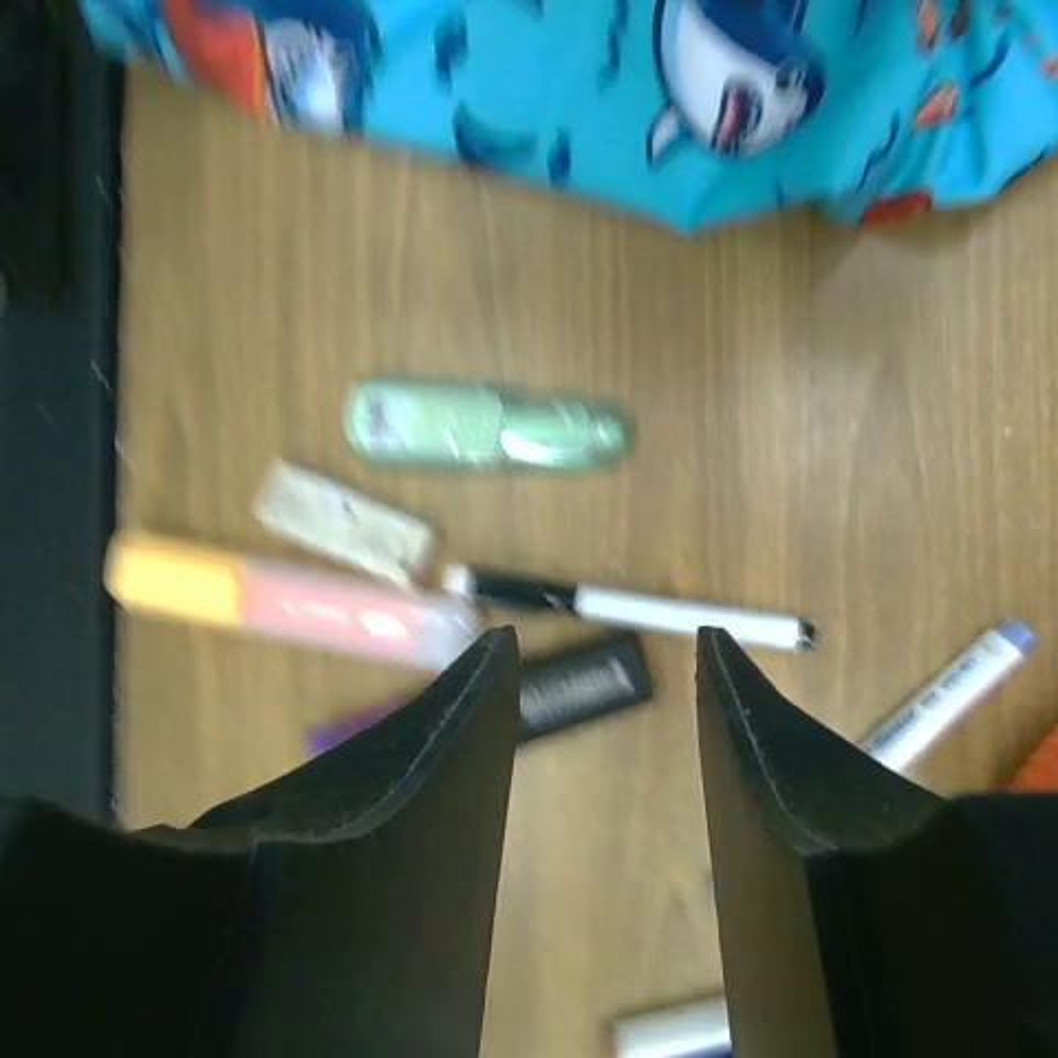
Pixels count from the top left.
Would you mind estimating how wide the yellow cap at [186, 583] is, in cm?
approx. 2.2 centimeters
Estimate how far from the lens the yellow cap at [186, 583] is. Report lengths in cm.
approx. 26.3 centimeters
